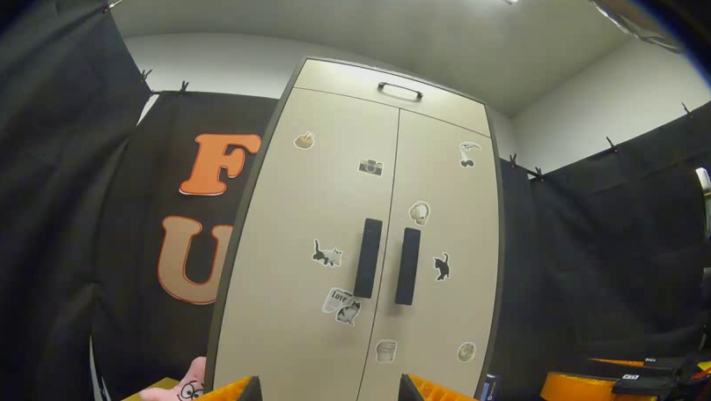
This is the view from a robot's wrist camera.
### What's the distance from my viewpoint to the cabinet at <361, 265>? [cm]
Around 45.2 centimeters.

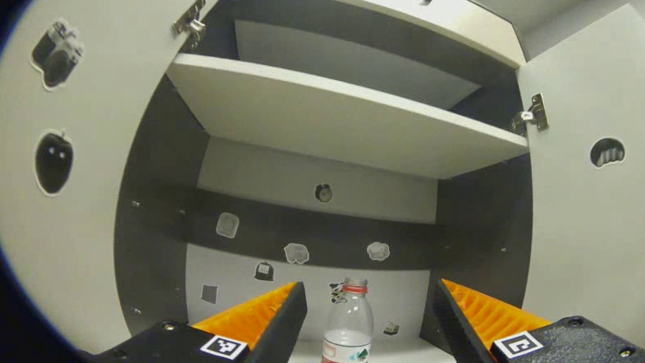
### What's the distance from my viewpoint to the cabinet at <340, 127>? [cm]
Around 35.0 centimeters.

